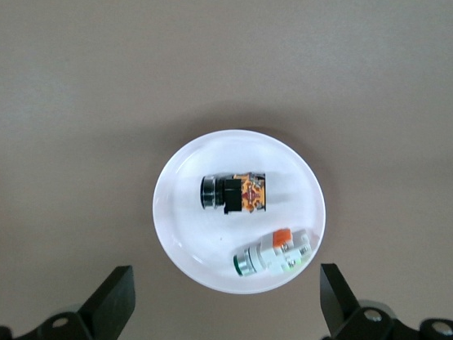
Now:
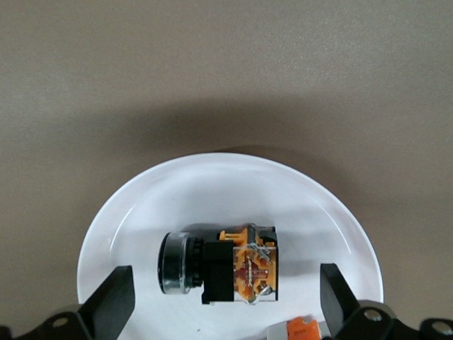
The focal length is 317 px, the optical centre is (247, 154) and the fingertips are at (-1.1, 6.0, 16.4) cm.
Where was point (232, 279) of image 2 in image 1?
[240, 198]
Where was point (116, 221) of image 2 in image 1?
[174, 172]
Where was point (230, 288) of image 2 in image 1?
[239, 203]
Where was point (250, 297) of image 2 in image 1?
[250, 209]
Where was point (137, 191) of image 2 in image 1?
[186, 154]
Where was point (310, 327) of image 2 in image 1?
[285, 232]
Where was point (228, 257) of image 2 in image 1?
[238, 186]
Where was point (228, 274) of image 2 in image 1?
[238, 194]
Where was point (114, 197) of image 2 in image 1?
[172, 158]
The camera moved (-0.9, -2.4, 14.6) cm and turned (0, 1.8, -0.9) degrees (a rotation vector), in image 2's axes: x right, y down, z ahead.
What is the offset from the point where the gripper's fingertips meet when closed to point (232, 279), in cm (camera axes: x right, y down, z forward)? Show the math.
Same point in image 1: (240, 198)
Lens distortion: small
Corrected for the turn = (240, 198) rotated by (0, -1.8, 0.9) degrees = (229, 198)
Disparity in y = 198 − 279 = -81 px
Pixels from centre = 198 − 154 = 44 px
Depth = (focal length × move down − pixels from centre × move ahead) / disparity = (317 × (-2.4) − 44 × 14.6) / (-81) = (-760.8 − 642.4) / (-81) = -1403.2 / (-81) = 17.3 cm
Right of the camera = (x − centre x) × depth / focal length = (232 − 247) × 17.3 / 317 = -0.8 cm
Down from the camera = (y − centre y) × depth / focal length = (279 − 154) × 17.3 / 317 = 6.8 cm
From the fingertips = (right, down, depth) − fingertips = (-0.8, 6.8, 17.3) − (-1.1, 6.0, 16.4) = (0.3, 0.8, 0.9) cm
Would closing now pinch that exact spot? maybe
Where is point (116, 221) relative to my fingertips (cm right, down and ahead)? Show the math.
Same point in image 1: (174, 172)
Lens distortion: small
Corrected for the turn = (174, 172) rotated by (0, -1.8, 0.9) degrees = (163, 171)
Disparity in y = 171 − 221 = -50 px
Pixels from centre = 171 − 154 = 17 px
Depth = (focal length × move down − pixels from centre × move ahead) / disparity = (317 × (-2.4) − 17 × 14.6) / (-50) = (-760.8 − 248.2) / (-50) = -1009 / (-50) = 20.2 cm
Right of the camera = (x − centre x) × depth / focal length = (116 − 247) × 20.2 / 317 = -8.3 cm
Down from the camera = (y − centre y) × depth / focal length = (221 − 154) × 20.2 / 317 = 4.3 cm
From the fingertips = (right, down, depth) − fingertips = (-8.3, 4.3, 20.2) − (-1.1, 6.0, 16.4) = (-7.2, -1.7, 3.8) cm
Would closing now pinch that exact spot? no
